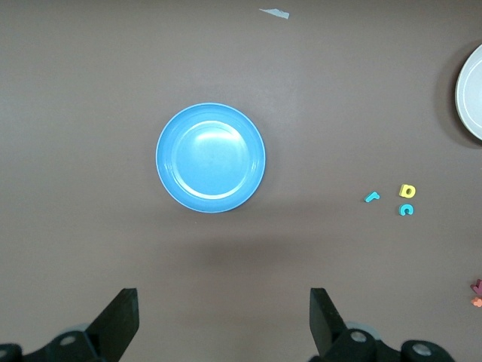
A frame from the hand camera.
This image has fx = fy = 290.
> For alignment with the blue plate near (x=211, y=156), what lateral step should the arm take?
Left: 5.0cm.
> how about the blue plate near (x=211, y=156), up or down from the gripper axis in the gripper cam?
Up.
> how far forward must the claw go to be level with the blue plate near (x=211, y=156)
38.9cm.
